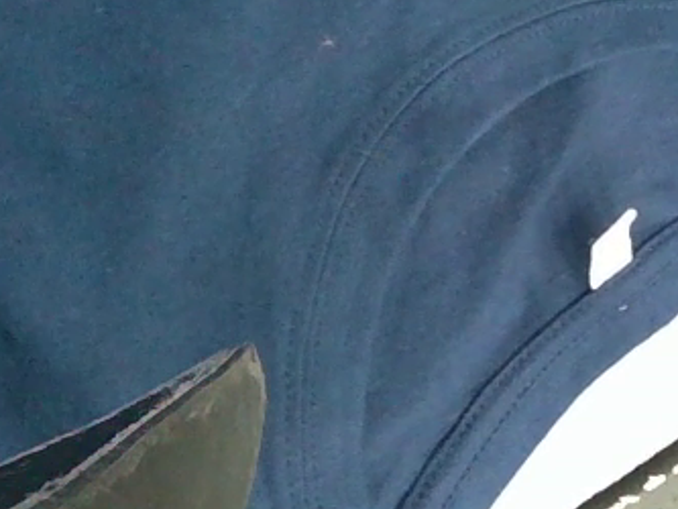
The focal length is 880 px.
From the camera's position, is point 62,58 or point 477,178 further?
point 477,178

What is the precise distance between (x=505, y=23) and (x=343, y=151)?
1.92 inches

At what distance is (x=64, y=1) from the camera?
0.17 meters

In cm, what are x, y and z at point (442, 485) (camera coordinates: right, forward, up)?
(2.5, 21.3, -5.6)

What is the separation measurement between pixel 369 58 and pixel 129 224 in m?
0.06

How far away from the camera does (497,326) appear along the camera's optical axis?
0.695 feet

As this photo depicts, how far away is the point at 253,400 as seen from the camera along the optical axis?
0.487 ft

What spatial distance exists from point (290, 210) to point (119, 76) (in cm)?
4.2

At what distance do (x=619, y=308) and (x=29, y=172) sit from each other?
0.14m

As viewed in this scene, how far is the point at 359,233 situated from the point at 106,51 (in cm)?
6.1

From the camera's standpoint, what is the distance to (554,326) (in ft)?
0.71

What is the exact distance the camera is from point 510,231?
0.21 meters

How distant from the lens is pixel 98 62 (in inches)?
7.02

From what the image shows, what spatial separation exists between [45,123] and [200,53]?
3.1 cm

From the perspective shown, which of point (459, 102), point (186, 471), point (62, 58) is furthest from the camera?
point (459, 102)

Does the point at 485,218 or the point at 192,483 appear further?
the point at 485,218

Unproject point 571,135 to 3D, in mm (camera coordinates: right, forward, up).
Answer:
(56, 209, 29)

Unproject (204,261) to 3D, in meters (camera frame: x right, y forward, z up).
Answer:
(-0.026, 0.190, -0.002)

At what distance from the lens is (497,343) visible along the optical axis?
213 millimetres

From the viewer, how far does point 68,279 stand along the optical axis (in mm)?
183

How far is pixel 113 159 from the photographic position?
0.18 meters

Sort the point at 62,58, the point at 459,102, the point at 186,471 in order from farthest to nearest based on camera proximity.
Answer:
the point at 459,102
the point at 62,58
the point at 186,471
